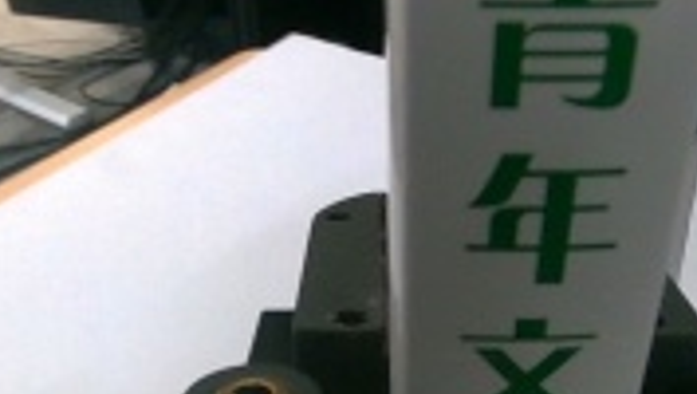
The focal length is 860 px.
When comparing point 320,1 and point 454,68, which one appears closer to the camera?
point 454,68

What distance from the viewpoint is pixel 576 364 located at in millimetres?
67

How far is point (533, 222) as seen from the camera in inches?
2.42

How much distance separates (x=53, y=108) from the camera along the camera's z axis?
1.924m

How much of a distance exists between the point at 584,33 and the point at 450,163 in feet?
0.041

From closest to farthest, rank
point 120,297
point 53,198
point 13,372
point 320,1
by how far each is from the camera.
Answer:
1. point 13,372
2. point 120,297
3. point 53,198
4. point 320,1

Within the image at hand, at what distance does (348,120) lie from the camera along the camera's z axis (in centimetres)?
54.3

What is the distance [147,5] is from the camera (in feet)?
6.284

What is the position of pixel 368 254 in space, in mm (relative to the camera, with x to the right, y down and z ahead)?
(2, 7, 98)

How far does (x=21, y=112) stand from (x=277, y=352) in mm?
1993

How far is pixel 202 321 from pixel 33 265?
0.331 feet

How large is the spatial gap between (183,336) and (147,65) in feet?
6.089

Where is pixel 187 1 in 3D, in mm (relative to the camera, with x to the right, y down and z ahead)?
(-349, -421, 1943)

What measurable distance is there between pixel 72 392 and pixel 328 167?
20.0 cm

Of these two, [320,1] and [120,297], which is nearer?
[120,297]

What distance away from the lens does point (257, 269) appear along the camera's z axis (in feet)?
1.381

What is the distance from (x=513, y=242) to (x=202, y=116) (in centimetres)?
50.6

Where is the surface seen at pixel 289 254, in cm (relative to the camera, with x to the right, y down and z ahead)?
(-2.9, 2.9, 43.2)

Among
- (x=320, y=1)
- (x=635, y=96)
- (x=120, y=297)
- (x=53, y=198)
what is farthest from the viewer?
(x=320, y=1)

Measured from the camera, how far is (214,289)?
41.1cm

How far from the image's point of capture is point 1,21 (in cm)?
236.0

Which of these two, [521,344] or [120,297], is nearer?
[521,344]

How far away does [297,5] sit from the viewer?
174.5 centimetres
